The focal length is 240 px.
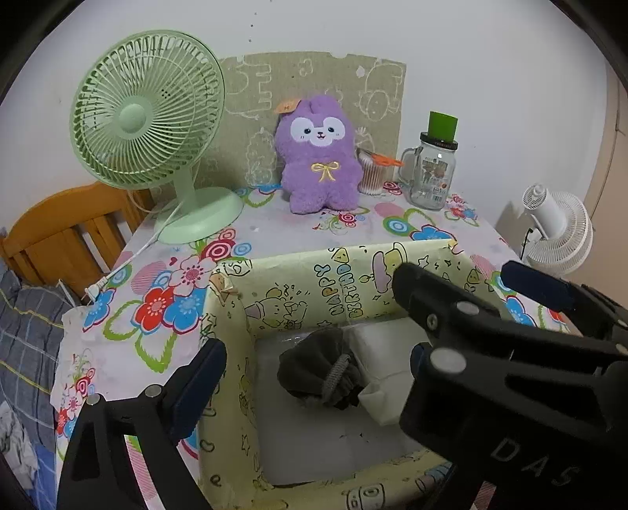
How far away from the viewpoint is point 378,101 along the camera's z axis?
1.251 ft

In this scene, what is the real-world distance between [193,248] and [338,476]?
33.7cm

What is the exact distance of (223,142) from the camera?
40.2 cm

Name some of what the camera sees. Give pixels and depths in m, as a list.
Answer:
- purple plush toy (318, 157): 0.345 m
- box (236, 353): 0.149 m
- green desk fan (145, 114): 0.166 m

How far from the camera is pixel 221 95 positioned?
0.21 m

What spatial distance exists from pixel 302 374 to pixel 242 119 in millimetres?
448

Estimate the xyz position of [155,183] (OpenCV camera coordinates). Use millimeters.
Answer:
(-214, -121, 251)

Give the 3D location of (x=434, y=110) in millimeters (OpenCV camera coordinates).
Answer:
(259, -361, 394)

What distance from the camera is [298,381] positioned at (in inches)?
6.00

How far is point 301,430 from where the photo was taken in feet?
0.52

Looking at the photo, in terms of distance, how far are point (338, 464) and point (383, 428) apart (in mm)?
45

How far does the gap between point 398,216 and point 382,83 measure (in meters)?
0.28

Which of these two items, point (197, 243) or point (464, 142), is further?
point (464, 142)

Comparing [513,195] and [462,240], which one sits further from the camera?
[513,195]

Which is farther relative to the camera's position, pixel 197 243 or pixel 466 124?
pixel 466 124

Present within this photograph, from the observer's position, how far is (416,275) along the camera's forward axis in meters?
0.09

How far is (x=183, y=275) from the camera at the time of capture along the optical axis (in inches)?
11.25

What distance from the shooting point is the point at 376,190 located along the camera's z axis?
44.3 cm
